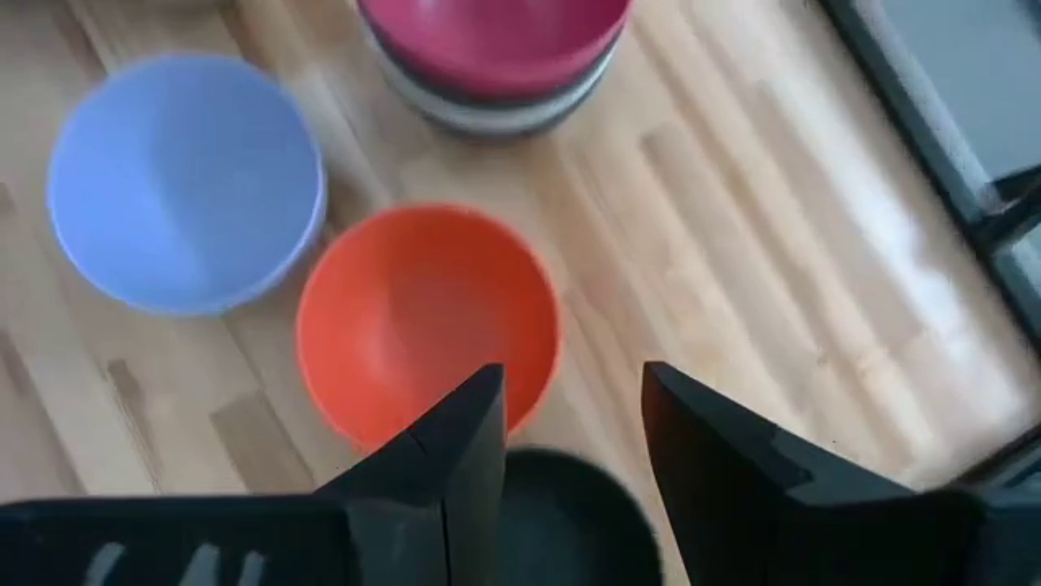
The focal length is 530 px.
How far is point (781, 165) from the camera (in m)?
0.391
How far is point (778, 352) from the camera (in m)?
0.375
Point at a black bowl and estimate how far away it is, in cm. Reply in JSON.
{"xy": [576, 536], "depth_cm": 34.8}
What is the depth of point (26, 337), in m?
0.349
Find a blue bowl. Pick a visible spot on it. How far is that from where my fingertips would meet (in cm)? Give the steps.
Where the fingertips would meet: at (580, 385), depth ≈ 10.9 cm
Blue bowl: at (186, 181), depth ≈ 32.9 cm
Forward = object depth − fingertip depth = 32.9 − 10.9 = 22.0 cm
Right of the fingertips ≈ -22.8 cm
Down from the fingertips ≈ -9.1 cm
Distance = √(forward² + right² + down²) = √(22.0² + (-22.8)² + (-9.1)²) = 33.0 cm
